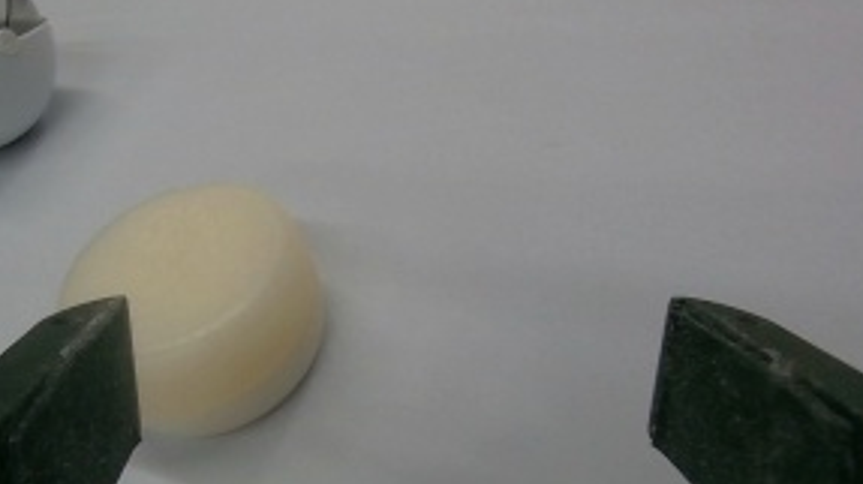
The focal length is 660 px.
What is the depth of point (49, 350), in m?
0.08
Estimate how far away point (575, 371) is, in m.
0.15
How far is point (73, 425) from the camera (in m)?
0.08
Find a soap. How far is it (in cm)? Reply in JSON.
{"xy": [208, 308], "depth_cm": 14.8}
